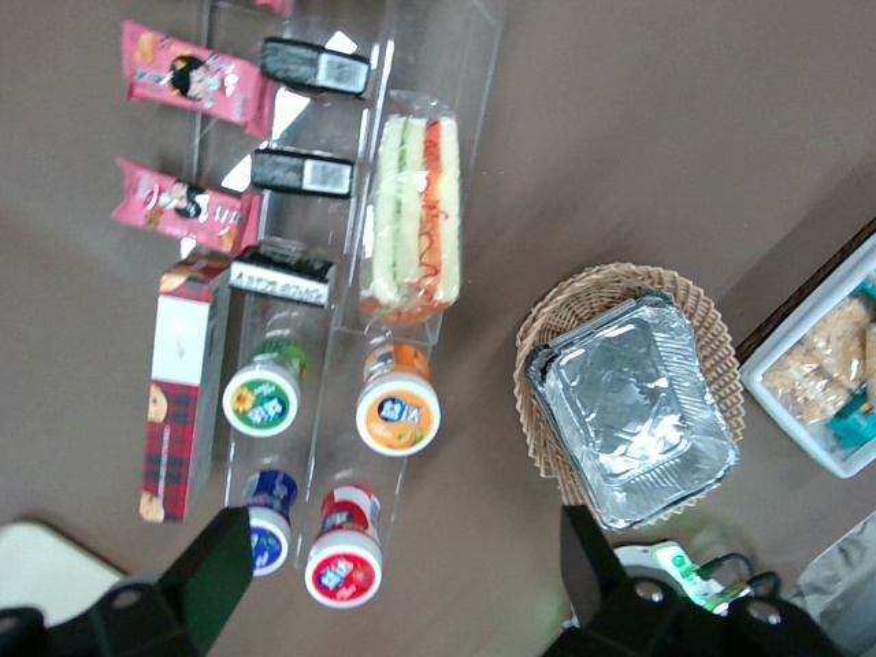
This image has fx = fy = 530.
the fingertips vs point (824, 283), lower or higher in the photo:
lower
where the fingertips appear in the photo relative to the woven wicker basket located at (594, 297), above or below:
below
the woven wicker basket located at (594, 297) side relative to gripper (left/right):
right
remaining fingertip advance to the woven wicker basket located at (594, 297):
41.3 centimeters
